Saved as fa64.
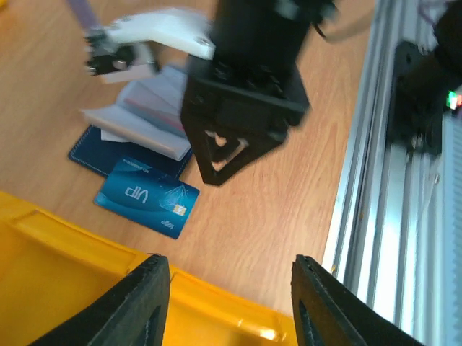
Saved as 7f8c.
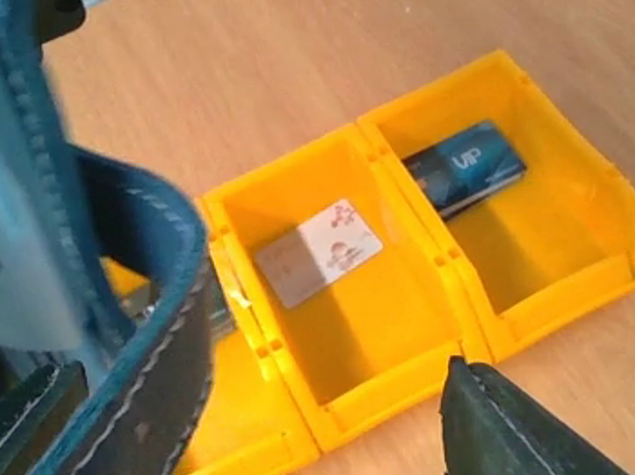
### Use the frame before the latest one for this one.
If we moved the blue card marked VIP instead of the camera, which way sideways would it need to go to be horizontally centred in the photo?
right

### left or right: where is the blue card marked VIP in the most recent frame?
right

